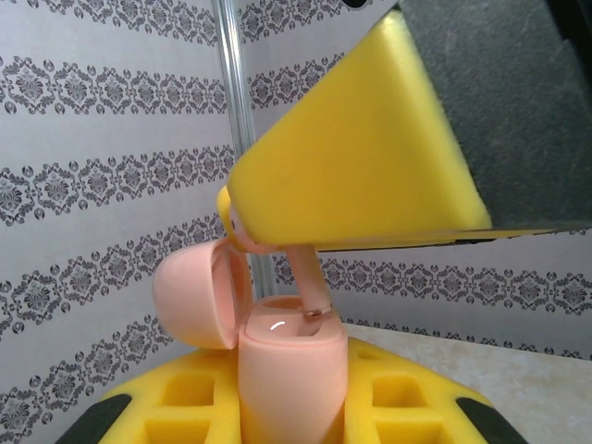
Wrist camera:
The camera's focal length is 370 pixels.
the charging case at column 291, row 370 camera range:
5.8 cm
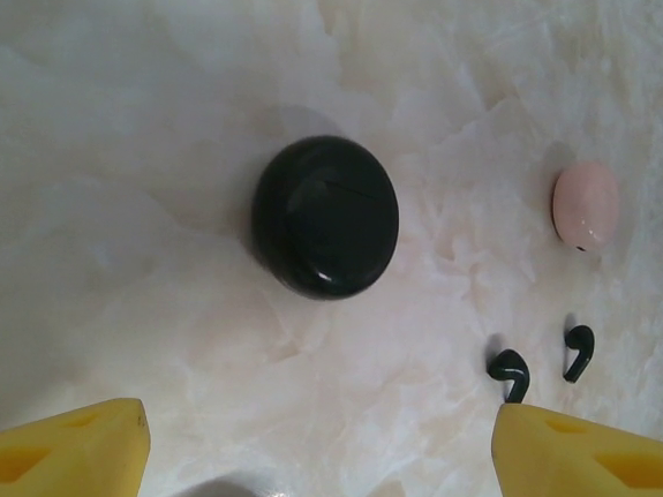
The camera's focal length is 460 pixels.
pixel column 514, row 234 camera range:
22.6 cm
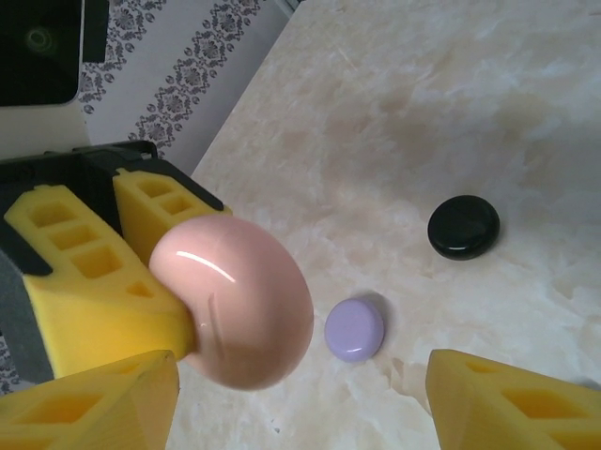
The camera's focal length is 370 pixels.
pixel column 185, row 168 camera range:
70.8 cm
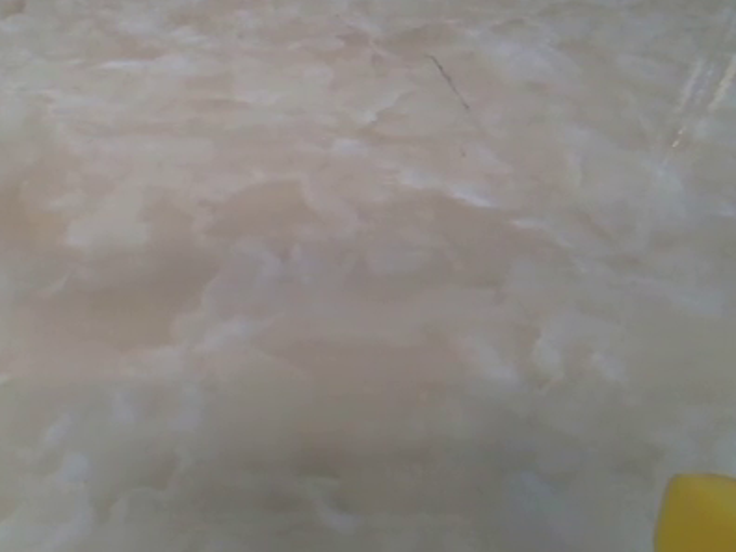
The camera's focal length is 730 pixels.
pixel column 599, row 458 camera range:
19.6 cm
